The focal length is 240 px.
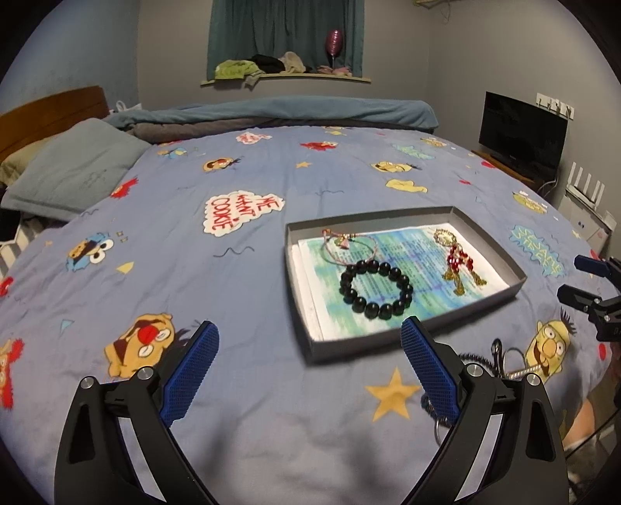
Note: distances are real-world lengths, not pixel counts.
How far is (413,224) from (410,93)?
8.149ft

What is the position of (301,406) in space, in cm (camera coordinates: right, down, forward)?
(-0.8, 12.2, 16.8)

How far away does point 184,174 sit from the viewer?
0.568 m

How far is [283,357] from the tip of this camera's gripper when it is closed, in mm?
98

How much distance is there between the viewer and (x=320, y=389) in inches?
7.15

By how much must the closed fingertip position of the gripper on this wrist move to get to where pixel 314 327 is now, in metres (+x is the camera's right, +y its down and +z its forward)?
(0.003, 0.035, 0.102)

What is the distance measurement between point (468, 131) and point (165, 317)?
2239mm

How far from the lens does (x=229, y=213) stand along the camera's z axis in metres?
0.403

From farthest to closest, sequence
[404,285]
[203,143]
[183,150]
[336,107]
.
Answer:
[336,107] > [203,143] > [183,150] > [404,285]

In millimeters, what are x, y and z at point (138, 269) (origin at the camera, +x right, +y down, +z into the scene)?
(-254, 19, 285)

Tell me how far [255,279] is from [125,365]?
0.185 meters

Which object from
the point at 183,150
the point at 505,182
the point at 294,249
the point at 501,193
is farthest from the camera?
the point at 183,150

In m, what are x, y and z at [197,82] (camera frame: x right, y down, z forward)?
(-1.028, -1.581, 1.551)

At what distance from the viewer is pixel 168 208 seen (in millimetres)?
418

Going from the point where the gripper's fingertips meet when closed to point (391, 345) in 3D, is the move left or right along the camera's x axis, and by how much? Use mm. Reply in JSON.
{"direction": "right", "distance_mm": 77}

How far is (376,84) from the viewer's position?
188.3 cm

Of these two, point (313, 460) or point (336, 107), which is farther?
point (336, 107)

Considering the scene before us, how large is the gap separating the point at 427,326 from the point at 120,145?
46.05 inches

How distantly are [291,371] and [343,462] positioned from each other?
0.309 ft

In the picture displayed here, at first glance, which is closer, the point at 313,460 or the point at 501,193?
the point at 313,460

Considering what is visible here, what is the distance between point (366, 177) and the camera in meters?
0.528

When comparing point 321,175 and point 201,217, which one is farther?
point 321,175

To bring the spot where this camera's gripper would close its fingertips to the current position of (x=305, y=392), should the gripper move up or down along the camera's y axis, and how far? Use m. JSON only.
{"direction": "down", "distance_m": 0.079}

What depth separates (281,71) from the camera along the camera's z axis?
5.740 feet

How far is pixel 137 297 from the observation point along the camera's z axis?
0.249 meters

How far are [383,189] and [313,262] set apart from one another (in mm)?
270

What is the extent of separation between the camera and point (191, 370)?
0.255ft
